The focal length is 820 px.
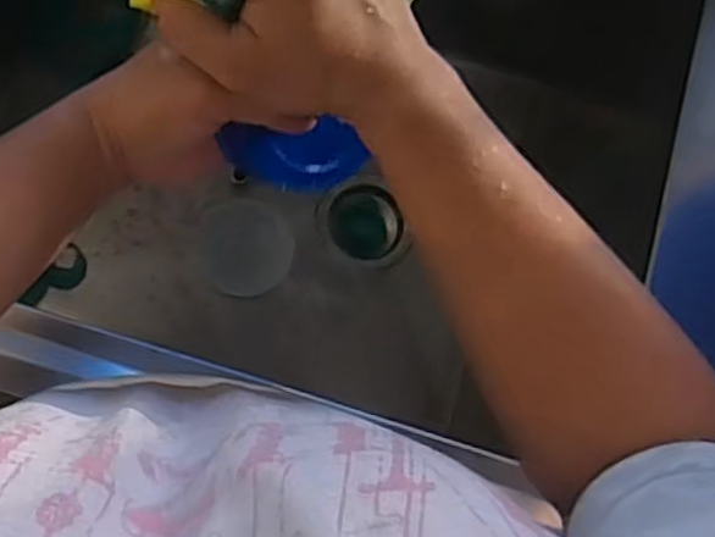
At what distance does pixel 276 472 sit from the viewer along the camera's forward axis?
251 millimetres

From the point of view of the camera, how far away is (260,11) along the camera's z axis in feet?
1.07

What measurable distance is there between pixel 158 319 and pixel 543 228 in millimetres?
612

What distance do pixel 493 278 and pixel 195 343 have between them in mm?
585

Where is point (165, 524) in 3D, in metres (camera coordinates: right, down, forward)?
(-0.063, 0.082, 0.259)

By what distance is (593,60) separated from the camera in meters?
0.79

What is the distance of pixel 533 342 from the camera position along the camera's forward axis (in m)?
0.34

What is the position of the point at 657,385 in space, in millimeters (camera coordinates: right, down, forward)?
(113, 45, 337)

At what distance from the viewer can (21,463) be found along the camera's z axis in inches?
8.93

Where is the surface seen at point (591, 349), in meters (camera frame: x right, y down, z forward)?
(0.088, 0.031, 0.335)

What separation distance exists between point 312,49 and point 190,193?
23.46 inches

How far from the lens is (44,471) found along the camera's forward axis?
0.23 meters

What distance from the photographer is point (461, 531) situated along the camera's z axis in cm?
23.1

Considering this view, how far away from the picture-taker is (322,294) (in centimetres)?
88.7

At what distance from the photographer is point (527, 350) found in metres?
0.34
